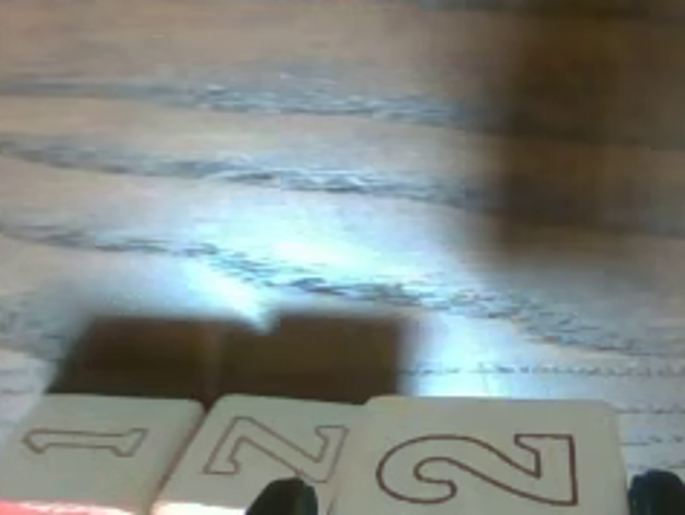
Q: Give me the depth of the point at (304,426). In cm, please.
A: About 15.4 cm.
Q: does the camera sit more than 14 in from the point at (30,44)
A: No
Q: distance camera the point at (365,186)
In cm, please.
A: 14.7 cm from the camera.
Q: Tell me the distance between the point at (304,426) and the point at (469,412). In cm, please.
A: 5.7 cm or so.
